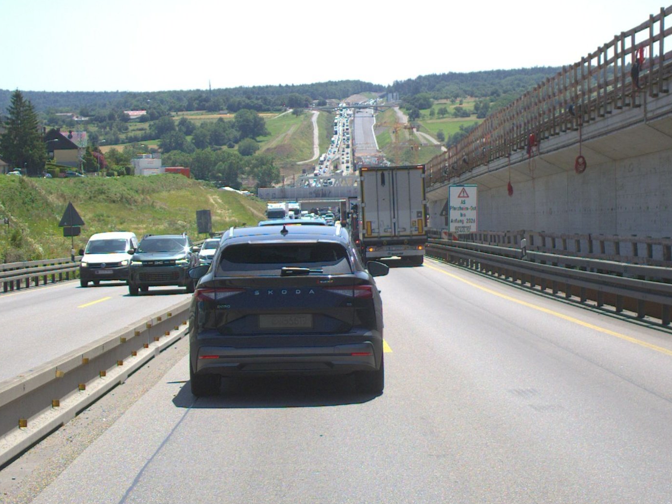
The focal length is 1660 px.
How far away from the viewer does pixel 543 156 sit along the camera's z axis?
206 feet

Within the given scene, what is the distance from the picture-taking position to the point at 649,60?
39837 millimetres

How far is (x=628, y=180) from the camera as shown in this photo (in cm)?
4979

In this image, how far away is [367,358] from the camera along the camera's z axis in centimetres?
1441

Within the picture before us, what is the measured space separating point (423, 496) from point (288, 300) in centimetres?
485

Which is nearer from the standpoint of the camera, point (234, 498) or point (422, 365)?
point (234, 498)

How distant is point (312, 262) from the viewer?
14.7m

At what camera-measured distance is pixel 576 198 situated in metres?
61.4

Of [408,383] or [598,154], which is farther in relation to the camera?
[598,154]

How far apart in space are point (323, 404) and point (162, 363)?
5788 millimetres

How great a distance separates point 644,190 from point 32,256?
85.9 ft

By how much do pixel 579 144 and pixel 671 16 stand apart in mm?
15790

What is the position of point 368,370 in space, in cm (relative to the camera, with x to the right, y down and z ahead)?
(28, 103, 1453)

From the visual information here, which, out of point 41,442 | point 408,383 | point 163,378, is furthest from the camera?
point 163,378

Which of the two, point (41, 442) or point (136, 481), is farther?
point (41, 442)

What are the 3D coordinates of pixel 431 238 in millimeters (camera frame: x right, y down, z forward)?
(3761, -515, 65550)

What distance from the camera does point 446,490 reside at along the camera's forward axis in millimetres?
9819

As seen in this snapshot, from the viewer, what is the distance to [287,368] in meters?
14.5

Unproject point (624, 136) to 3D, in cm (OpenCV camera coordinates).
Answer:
(781, -310, 4505)

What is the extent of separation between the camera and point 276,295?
14.5 m

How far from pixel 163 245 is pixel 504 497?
40.0 meters

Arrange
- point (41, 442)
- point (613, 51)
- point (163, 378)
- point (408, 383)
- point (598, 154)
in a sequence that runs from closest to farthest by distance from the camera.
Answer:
point (41, 442), point (408, 383), point (163, 378), point (613, 51), point (598, 154)

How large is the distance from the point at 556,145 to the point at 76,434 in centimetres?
4699
